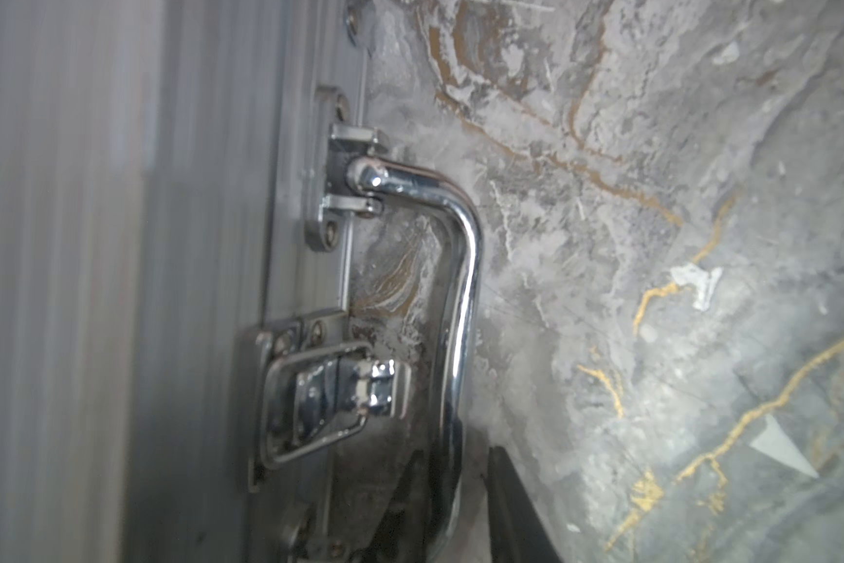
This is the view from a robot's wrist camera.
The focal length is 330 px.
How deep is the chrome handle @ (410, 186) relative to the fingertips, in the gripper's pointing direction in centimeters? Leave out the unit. 3
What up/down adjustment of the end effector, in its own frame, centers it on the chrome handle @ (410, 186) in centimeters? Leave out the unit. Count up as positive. 7
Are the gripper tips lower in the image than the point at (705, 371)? yes
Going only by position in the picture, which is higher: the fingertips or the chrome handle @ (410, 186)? the chrome handle @ (410, 186)
